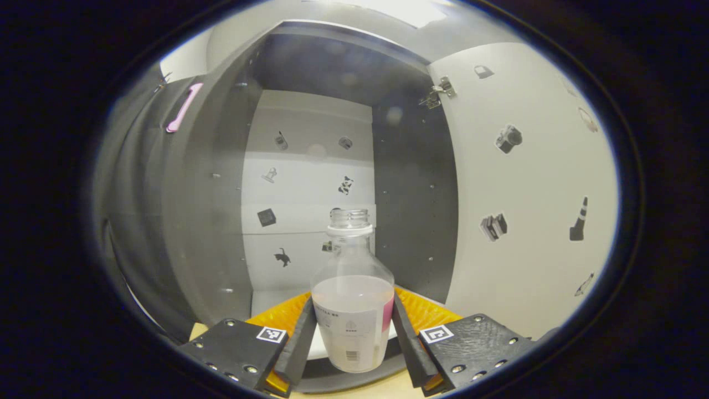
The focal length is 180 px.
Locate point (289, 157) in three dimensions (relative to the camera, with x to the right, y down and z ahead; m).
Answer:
(-0.163, -0.130, 0.419)

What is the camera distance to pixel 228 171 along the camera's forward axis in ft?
0.751

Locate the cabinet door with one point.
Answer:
(525, 210)

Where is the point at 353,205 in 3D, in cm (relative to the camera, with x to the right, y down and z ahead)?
(0.0, 0.9, 49.1)

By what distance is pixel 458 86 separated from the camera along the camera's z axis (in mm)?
220

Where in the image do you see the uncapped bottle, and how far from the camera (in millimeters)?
[352, 310], 93 millimeters

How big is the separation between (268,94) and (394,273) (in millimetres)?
683

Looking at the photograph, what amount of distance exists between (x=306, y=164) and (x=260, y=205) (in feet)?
0.546

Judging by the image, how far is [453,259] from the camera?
0.273 metres

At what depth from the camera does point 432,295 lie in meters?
0.307

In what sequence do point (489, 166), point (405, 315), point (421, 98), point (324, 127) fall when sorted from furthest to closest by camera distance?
point (324, 127)
point (421, 98)
point (489, 166)
point (405, 315)

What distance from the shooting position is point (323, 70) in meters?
0.307

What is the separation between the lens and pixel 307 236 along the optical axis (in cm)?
43.1

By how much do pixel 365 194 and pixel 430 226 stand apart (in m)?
0.229

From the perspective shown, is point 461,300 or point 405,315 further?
point 461,300

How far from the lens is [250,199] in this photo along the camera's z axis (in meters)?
0.370

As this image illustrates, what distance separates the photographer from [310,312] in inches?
4.05

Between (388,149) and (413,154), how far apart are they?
0.336 feet

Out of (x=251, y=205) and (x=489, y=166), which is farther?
(x=251, y=205)
